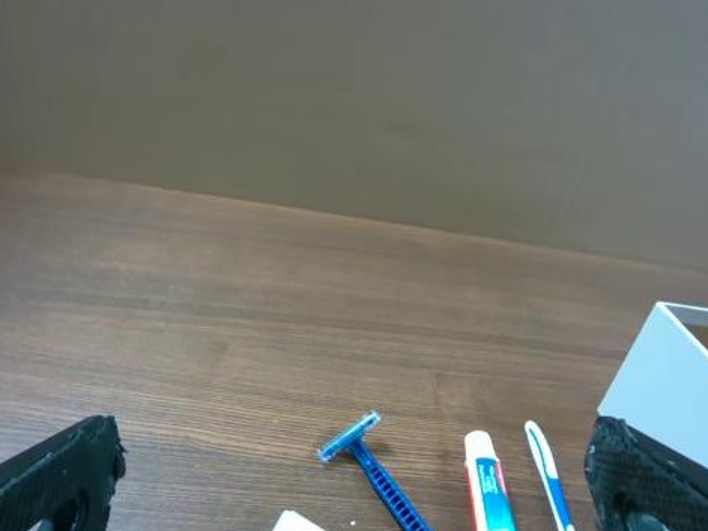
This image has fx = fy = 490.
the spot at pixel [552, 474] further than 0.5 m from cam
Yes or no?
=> No.
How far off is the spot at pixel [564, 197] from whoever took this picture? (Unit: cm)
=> 61.0 cm.
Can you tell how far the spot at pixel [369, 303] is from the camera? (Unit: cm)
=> 45.9 cm.
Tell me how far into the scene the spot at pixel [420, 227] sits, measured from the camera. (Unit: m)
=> 0.631 m.
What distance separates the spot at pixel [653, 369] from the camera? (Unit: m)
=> 0.317 m.
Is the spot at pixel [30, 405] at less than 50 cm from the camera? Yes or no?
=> Yes.
